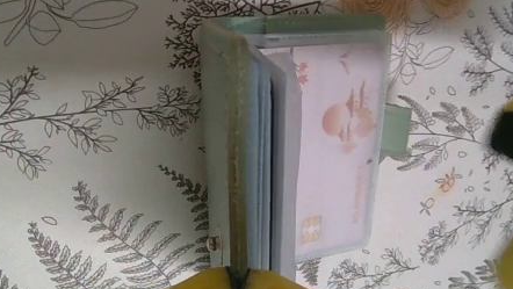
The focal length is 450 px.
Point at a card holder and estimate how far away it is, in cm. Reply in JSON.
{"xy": [296, 84], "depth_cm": 16.0}
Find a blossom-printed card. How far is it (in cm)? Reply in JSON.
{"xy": [342, 76], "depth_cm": 16.6}
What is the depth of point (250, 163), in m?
0.085
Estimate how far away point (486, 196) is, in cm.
25.0
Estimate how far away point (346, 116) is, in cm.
17.2
